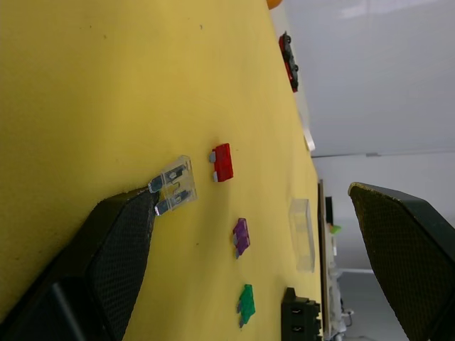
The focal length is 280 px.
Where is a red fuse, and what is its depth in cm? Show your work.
Location: (220, 155)
Endpoints: (218, 146), (223, 180)
Span in pixels = sqrt((223 - 218)^2 + (180 - 146)^2) = 34 px
Physical span: about 1.8 cm
Depth = focal length * physical span / span in pixels = 280 * 1.8 / 34 = 14.8 cm
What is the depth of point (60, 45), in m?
0.072
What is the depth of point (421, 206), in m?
0.069
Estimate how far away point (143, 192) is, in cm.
8.5
